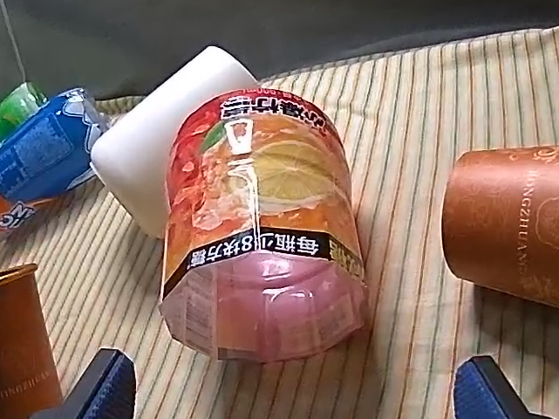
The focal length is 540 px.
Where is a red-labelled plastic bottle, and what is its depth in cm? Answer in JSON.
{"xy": [262, 230], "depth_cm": 18.0}
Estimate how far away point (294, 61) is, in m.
0.44
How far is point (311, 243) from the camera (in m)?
0.18
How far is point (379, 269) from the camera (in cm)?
24.6
